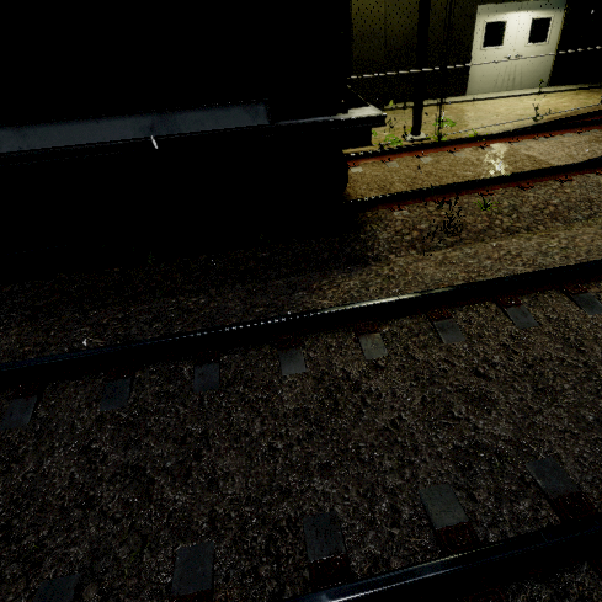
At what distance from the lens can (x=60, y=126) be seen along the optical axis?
4.18 meters

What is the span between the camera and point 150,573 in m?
2.31

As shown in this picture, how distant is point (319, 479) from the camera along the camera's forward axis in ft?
8.57

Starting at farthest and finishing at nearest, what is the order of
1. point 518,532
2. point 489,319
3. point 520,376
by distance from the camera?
1. point 489,319
2. point 520,376
3. point 518,532

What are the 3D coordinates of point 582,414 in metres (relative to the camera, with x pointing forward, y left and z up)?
(2.74, -2.02, -0.81)

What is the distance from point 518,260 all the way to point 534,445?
2.46m

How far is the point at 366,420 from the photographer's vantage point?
291 centimetres

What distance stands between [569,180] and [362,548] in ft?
20.4

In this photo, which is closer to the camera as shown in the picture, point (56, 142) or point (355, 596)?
point (355, 596)

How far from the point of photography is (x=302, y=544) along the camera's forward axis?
2.32 m

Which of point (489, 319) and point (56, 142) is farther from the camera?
point (56, 142)

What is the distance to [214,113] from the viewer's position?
4284mm

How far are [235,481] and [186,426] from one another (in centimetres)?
62

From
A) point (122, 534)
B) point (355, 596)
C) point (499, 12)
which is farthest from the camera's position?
point (499, 12)

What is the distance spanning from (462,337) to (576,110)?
10646mm

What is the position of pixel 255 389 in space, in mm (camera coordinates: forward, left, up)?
(3256, 356, -705)

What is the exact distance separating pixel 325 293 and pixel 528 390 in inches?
82.3

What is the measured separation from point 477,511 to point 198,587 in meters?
1.58

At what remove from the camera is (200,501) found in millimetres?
2597

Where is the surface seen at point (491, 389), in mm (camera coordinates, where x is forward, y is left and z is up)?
(2997, -1478, -681)

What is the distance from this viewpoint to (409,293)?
3.68m

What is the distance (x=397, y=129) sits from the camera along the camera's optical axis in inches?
387

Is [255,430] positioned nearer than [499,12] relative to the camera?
Yes
